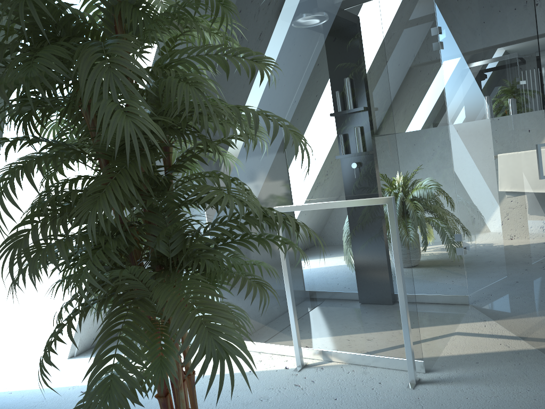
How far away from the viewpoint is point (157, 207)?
1.33 metres

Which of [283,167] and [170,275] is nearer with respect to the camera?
[170,275]

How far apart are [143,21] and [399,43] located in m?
2.17

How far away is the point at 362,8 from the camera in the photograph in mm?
2143

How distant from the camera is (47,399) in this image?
2.55 m

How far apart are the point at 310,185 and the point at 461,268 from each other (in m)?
1.31

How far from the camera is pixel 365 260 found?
2.32 m

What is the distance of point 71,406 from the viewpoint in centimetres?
243

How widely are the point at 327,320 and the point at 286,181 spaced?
768 mm

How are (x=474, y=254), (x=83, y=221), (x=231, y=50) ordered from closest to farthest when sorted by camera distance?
(x=83, y=221), (x=231, y=50), (x=474, y=254)

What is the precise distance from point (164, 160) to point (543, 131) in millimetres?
1595

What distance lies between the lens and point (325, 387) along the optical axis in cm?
223

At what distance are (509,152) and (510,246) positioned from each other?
1.61ft

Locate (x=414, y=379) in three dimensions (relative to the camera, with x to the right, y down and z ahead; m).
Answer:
(0.64, 0.79, 2.13)

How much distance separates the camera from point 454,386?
2075mm

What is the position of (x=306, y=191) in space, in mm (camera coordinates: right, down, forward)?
(175, -65, 2446)

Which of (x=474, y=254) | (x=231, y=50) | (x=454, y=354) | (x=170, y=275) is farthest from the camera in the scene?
(x=474, y=254)

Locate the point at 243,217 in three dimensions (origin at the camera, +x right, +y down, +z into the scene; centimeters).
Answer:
(-8, 3, 130)

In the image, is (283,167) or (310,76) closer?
(310,76)

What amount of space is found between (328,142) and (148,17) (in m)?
1.24

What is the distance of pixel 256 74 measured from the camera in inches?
98.7

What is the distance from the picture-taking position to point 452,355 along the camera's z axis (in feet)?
7.80

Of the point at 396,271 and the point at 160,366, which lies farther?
the point at 396,271
